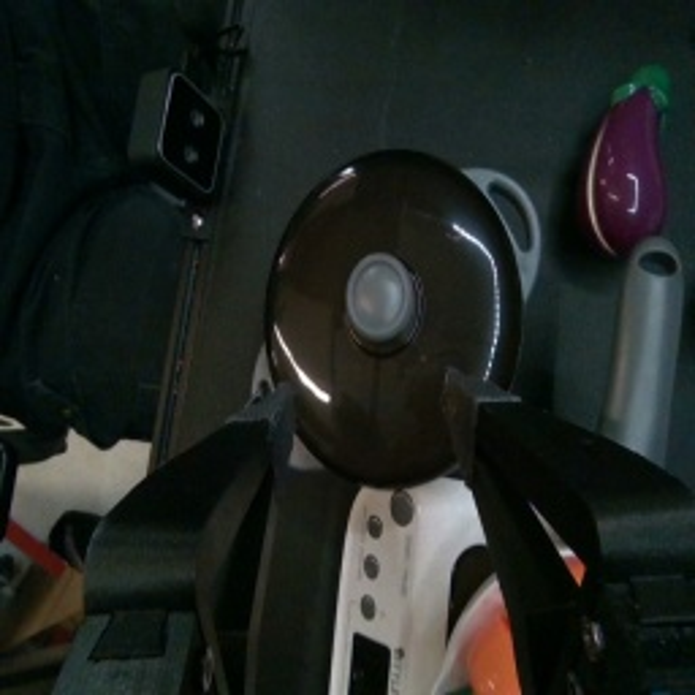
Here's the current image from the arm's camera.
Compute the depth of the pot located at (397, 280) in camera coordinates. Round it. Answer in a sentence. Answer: The pot located at (397, 280) appears at a camera distance of 17 cm.
